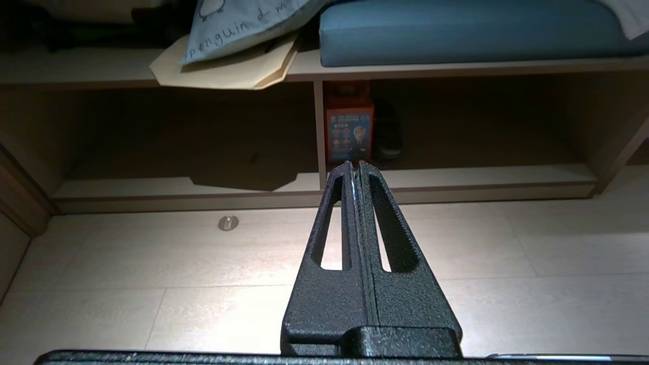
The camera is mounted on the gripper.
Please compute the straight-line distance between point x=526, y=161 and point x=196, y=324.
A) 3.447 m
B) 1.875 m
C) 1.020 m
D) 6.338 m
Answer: C)
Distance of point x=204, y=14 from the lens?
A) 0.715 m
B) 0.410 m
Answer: A)
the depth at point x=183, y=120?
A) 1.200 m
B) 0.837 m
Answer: A)
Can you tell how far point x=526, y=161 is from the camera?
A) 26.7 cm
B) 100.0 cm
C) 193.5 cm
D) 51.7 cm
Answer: B)
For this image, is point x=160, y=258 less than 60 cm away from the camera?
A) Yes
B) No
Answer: B)
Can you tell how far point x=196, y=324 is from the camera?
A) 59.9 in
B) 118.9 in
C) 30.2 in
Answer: C)
